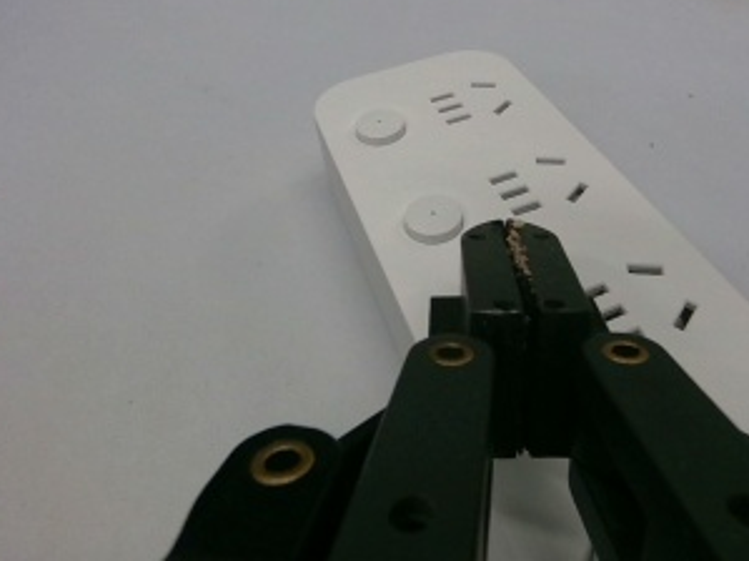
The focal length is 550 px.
Teleop here, how wide is the round button seen at x=434, y=214 so I can set the jaws in cm? Just the number.
Answer: 1.4
Find the depth of the round button seen at x=434, y=214. (in cm) Just the number.
Answer: 13.1
So how far away from us is the white power strip seen at x=457, y=154 in this picture in cm? Just the number.
Answer: 14.8
